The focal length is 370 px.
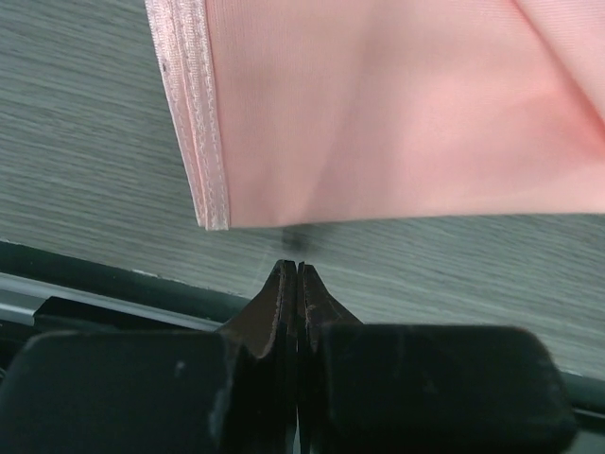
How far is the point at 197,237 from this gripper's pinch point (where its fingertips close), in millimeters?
44

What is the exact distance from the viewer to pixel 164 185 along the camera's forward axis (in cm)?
14.2

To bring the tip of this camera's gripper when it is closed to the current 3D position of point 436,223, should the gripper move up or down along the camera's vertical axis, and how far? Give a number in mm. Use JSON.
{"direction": "up", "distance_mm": 20}

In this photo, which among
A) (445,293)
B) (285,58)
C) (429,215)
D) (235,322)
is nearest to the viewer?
(235,322)

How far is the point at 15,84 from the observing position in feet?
0.406

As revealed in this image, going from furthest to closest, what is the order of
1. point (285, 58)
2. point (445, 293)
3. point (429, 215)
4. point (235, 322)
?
point (445, 293) → point (429, 215) → point (285, 58) → point (235, 322)

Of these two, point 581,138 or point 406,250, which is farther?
point 406,250

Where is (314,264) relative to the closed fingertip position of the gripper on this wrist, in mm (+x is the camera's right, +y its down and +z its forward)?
(8, -3, 11)

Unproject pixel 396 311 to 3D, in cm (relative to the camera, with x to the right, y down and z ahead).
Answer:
(4.3, 3.8, 17.3)

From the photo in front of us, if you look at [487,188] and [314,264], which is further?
[314,264]

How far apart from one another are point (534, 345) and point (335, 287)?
134 millimetres

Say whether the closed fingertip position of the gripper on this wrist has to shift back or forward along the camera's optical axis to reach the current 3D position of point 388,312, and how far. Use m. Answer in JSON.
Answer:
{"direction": "forward", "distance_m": 0.024}

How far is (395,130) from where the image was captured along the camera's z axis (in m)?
0.127

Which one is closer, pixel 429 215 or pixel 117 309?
pixel 429 215

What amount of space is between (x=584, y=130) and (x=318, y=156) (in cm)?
9.1

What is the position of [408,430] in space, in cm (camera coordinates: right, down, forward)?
(0.8, 1.6, 2.9)

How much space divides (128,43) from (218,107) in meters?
0.034

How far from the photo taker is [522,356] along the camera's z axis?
32mm

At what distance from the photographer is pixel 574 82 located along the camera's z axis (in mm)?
118

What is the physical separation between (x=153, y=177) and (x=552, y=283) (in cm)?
17.4

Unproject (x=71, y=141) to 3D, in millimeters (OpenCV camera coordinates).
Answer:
(-84, -32, 134)

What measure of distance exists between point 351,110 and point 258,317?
0.245 ft

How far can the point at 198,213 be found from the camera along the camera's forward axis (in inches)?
5.51

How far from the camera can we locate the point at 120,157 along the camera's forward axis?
137mm

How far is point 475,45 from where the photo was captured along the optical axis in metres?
0.113

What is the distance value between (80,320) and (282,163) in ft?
0.420

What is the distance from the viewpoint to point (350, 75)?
11.9cm
